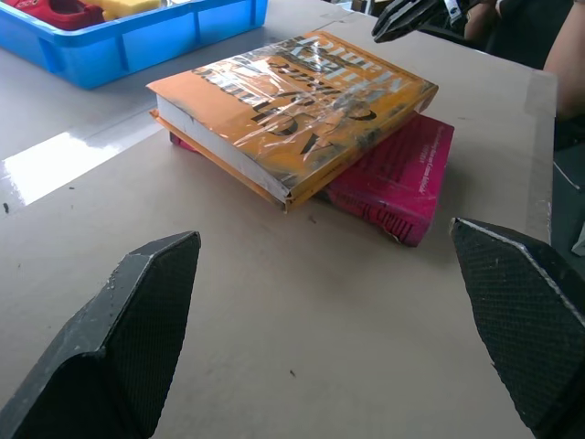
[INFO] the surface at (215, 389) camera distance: 16.5 centimeters
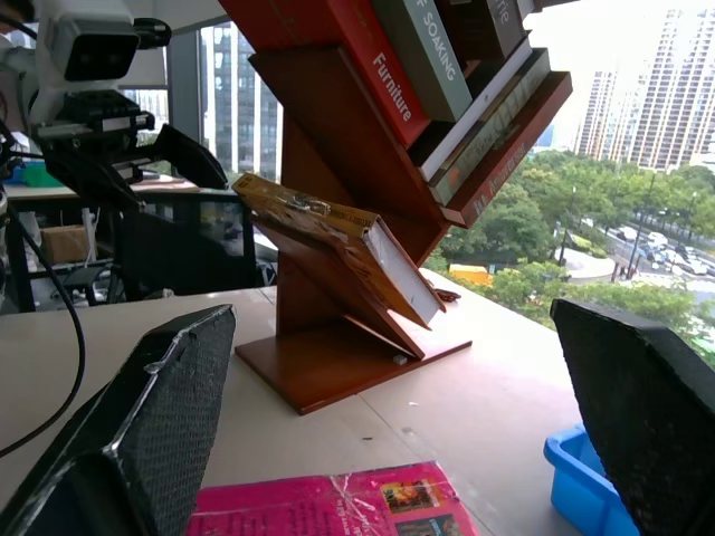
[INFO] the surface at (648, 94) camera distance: 107.9 centimeters
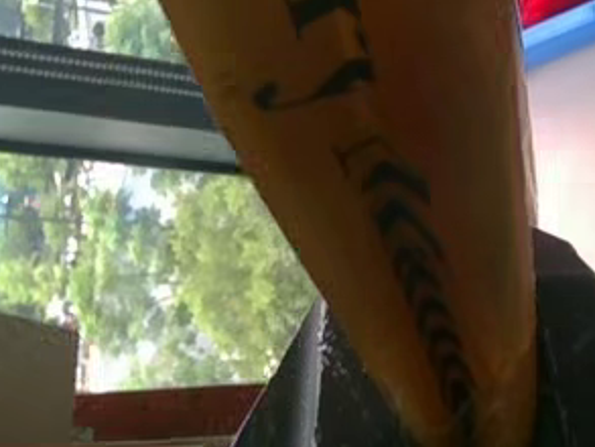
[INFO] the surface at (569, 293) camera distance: 7.0 centimeters
